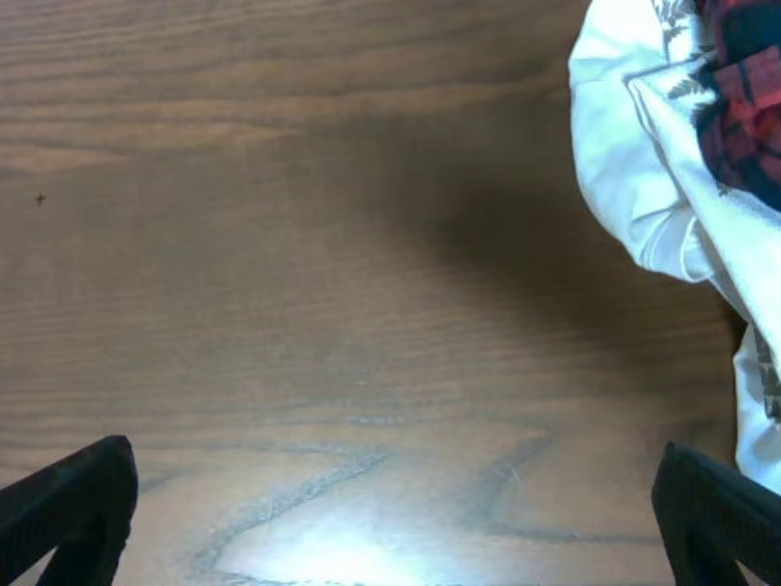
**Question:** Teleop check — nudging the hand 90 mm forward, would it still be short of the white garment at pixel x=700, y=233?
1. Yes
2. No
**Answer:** 1. Yes

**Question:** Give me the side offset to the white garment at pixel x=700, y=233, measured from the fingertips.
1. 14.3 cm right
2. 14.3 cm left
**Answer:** 1. 14.3 cm right

